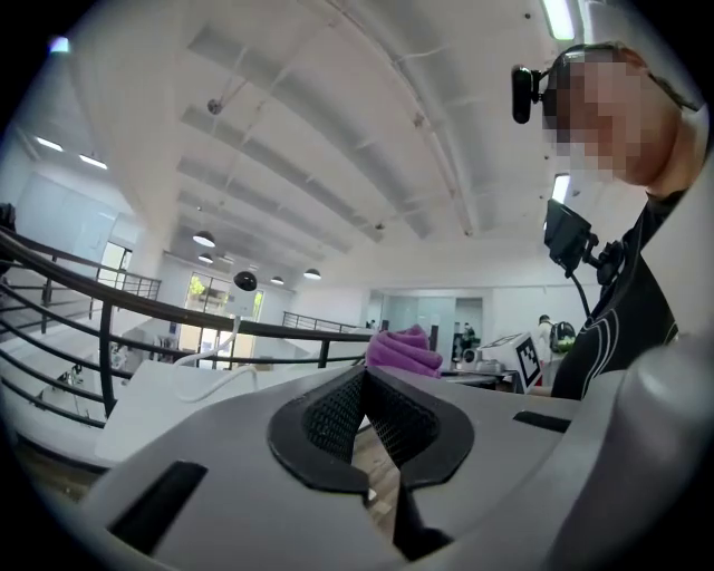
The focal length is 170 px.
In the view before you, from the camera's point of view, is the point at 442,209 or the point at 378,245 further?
the point at 378,245

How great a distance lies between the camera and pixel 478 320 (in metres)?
5.002

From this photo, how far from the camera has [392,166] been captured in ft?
8.603

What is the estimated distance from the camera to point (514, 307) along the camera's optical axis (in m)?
2.722

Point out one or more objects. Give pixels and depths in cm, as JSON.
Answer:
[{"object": "cloth", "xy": [401, 349], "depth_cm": 15.1}]

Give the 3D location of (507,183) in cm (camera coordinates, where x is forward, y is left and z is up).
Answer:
(207.7, -243.5, 168.9)

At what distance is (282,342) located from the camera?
7.890 meters

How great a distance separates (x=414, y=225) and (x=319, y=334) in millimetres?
3666

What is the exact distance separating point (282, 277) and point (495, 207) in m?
8.004

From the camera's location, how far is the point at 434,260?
4.278 meters

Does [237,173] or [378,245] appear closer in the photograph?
[237,173]

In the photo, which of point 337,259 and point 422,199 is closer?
point 422,199

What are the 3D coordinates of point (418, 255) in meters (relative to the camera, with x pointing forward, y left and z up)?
(4.615, -1.592, 0.776)

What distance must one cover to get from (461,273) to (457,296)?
1.746 meters

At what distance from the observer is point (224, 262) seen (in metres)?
5.856

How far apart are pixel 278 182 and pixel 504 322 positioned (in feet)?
18.865

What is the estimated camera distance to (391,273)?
5113 millimetres

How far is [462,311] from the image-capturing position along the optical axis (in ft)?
17.850
